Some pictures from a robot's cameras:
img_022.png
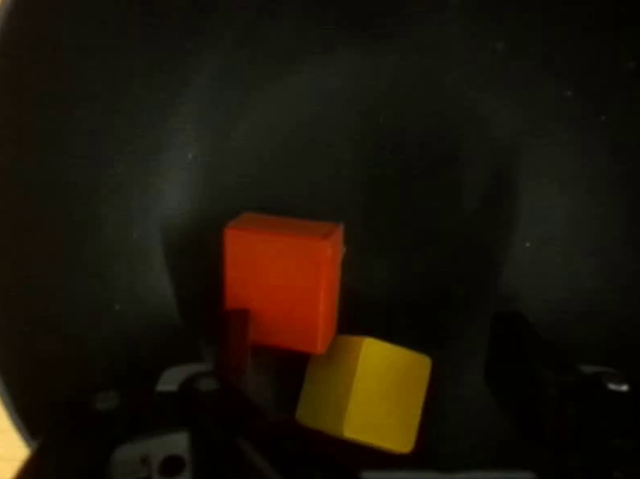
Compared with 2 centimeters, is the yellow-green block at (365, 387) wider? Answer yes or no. yes
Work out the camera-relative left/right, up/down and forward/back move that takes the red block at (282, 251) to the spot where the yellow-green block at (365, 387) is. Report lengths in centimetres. right 2.1 centimeters, down 3.4 centimeters, forward 0.4 centimeters
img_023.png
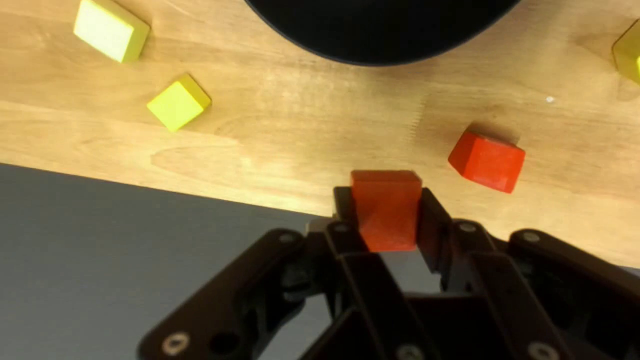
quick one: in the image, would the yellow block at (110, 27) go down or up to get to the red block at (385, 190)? down
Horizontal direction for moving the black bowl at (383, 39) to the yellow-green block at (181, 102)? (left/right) left
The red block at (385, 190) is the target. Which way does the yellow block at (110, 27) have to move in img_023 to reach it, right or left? right
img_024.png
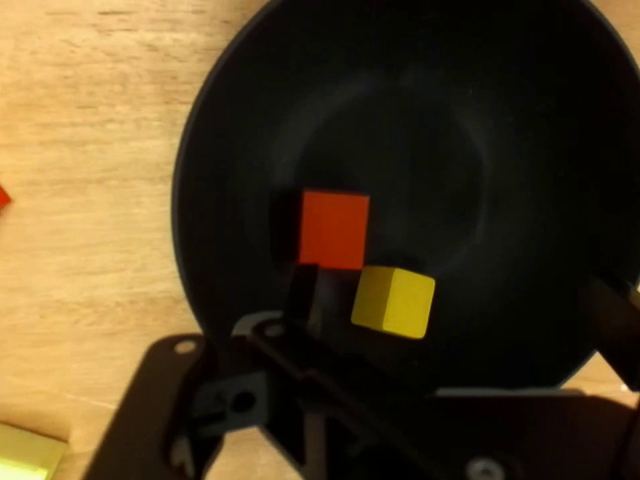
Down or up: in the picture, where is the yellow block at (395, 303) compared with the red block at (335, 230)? down
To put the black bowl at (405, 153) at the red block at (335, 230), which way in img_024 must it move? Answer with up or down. down
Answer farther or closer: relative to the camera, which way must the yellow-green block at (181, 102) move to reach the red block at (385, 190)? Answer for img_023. closer
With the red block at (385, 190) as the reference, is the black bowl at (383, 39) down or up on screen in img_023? up
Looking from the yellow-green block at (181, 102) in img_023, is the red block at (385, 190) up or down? down
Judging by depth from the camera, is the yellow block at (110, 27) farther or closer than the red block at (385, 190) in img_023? farther
